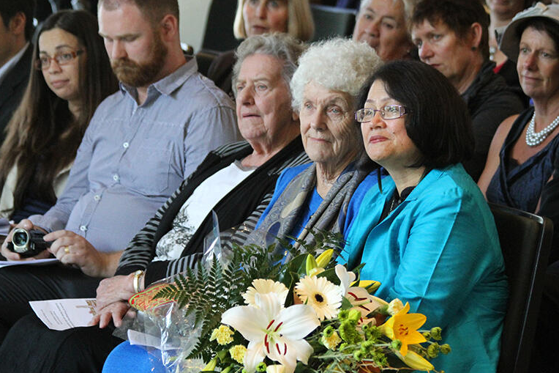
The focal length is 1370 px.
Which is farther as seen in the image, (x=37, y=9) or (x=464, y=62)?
(x=37, y=9)

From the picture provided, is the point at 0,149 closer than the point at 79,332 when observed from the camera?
No

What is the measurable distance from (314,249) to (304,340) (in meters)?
0.73

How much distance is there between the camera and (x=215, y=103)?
5.59m

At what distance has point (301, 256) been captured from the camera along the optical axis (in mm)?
2772

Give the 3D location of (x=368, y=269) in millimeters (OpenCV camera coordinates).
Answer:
(210, 195, 3242)

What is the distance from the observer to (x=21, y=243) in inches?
208

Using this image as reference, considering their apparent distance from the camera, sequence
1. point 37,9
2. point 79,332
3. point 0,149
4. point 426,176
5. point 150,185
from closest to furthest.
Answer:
1. point 426,176
2. point 79,332
3. point 150,185
4. point 0,149
5. point 37,9

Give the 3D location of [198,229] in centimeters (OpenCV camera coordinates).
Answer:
(-28, 15, 470)

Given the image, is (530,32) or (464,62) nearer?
(530,32)

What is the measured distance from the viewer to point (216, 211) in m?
4.71

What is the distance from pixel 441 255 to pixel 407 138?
45 cm

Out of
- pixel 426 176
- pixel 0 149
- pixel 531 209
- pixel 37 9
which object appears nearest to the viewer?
pixel 426 176

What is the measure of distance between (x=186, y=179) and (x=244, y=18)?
2825 millimetres

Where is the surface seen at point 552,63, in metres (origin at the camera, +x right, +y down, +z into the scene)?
(0.95, -0.43, 4.79)

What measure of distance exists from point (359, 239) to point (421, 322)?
40.0 inches

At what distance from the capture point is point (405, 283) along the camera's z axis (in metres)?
2.87

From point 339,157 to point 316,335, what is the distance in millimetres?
1745

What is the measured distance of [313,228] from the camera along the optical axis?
3.78 m

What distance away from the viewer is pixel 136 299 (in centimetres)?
365

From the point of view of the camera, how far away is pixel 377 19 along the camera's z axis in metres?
6.91

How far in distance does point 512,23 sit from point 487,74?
77 centimetres

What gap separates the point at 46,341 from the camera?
12.9 ft
